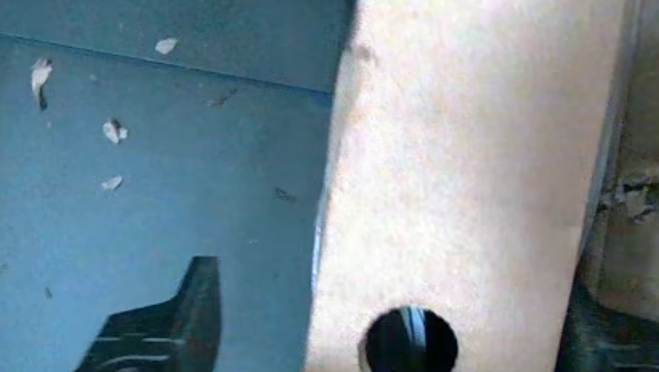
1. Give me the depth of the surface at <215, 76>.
26.9 centimeters.
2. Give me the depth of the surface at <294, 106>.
27.0 centimeters.
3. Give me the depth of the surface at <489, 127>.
12.2 centimeters.
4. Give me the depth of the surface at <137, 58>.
26.2 centimeters.
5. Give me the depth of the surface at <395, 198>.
12.3 centimeters.
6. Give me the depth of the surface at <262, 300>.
27.1 centimeters.
